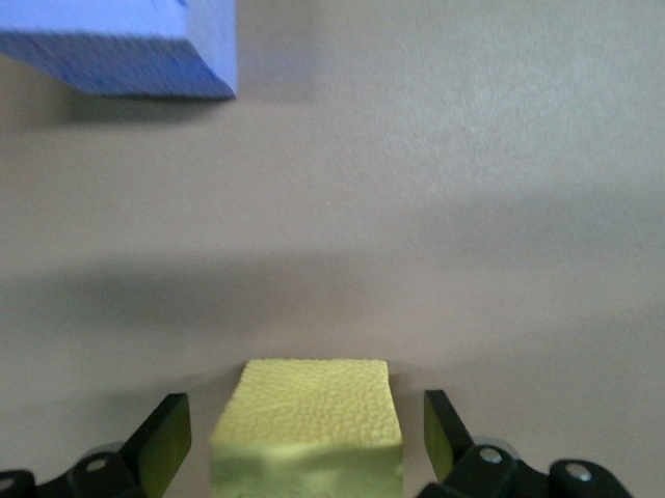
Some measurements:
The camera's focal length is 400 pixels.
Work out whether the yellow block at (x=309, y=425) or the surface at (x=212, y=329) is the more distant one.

The surface at (x=212, y=329)

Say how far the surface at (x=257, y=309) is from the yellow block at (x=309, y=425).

Approximately 0.061 metres

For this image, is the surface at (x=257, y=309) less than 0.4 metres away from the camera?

Yes

